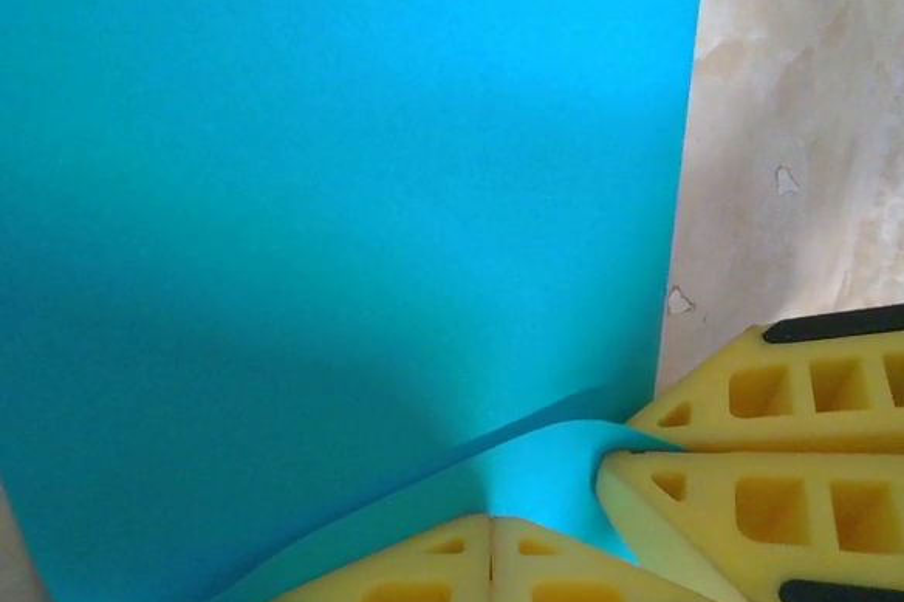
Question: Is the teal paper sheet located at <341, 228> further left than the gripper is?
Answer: Yes

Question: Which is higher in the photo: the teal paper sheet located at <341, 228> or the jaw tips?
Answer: The teal paper sheet located at <341, 228>

